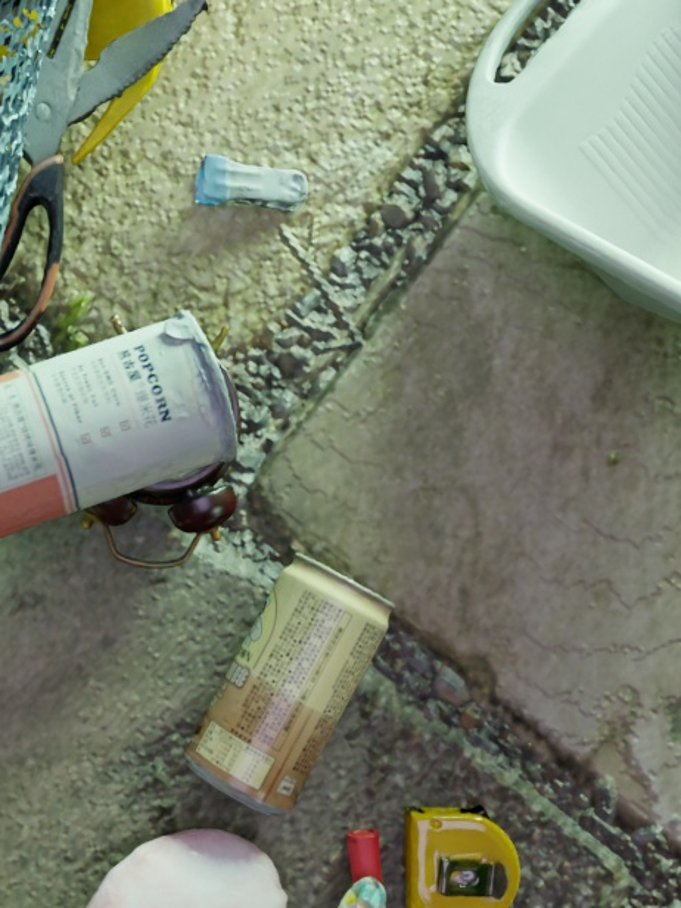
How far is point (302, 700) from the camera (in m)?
0.626
